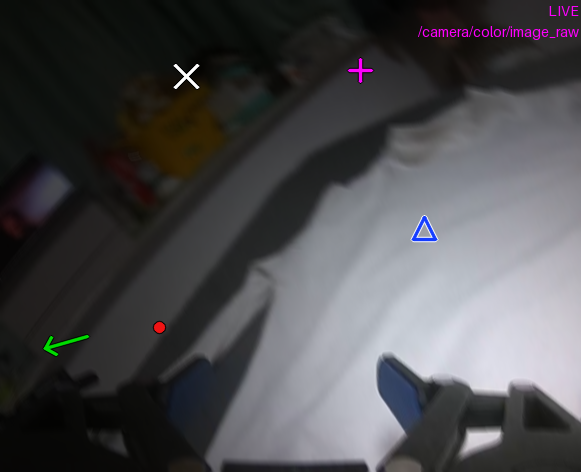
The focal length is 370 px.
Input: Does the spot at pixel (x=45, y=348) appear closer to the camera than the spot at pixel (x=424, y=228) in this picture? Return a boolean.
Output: false
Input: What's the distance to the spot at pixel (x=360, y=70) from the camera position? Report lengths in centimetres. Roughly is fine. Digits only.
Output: 118
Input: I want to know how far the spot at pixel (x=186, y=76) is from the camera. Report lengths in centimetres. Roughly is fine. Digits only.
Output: 145
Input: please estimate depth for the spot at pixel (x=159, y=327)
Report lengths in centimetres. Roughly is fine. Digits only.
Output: 63
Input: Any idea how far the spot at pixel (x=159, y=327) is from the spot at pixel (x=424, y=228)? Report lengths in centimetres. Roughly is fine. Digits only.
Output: 50
